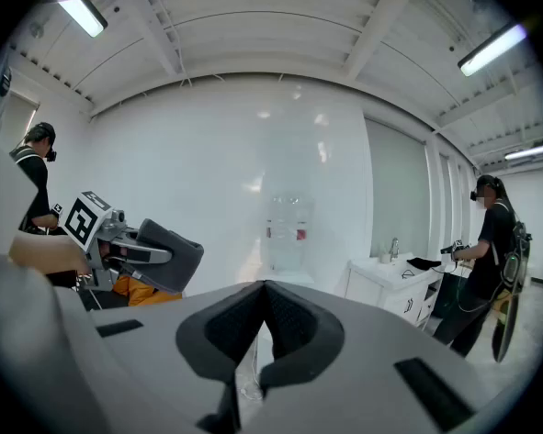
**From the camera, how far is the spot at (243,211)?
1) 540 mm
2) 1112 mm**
2)

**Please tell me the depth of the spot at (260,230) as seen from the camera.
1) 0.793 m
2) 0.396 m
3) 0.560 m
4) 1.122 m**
4)

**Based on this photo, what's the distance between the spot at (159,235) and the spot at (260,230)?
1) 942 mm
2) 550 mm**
1)

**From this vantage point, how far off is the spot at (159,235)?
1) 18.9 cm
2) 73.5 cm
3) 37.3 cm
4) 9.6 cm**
1)

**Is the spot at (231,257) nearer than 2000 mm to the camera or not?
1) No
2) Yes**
2)

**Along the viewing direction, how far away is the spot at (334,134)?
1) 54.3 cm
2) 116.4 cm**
2)

